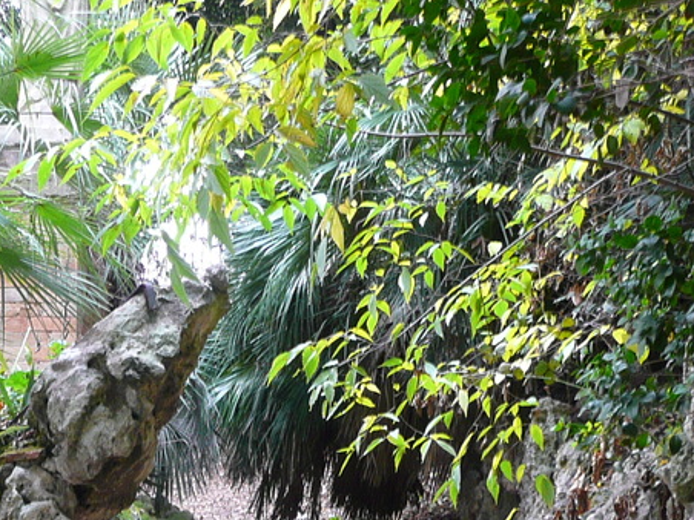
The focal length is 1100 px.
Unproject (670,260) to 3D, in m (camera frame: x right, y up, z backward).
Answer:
(0.97, -0.01, -3.52)

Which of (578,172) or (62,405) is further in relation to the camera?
(62,405)

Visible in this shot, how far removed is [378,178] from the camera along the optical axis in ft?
24.7

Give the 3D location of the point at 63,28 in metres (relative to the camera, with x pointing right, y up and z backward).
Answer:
(-1.62, 1.32, -6.26)

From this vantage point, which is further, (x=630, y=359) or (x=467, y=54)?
(x=630, y=359)

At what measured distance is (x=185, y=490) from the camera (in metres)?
9.42

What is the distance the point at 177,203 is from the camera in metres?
2.96

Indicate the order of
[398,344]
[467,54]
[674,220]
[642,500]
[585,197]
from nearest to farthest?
[467,54] → [674,220] → [585,197] → [642,500] → [398,344]

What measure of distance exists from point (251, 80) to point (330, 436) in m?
6.62

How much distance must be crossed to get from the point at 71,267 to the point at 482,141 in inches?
167

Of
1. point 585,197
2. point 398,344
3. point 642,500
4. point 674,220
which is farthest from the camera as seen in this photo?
point 398,344

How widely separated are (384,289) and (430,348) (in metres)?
0.55

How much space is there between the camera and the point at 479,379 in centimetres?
440

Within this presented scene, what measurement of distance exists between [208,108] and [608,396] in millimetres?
2134

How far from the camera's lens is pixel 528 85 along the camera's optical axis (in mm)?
2397

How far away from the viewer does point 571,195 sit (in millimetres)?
4230

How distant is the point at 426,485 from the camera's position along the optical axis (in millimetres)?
9294

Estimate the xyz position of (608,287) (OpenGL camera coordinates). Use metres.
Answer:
(0.92, -0.11, -4.06)

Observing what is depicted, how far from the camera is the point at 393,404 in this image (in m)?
8.15

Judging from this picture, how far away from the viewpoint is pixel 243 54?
2.98 meters

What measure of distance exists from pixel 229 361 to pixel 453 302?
4909mm

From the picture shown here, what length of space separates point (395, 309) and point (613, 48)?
182 inches

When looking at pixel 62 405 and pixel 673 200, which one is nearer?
pixel 673 200
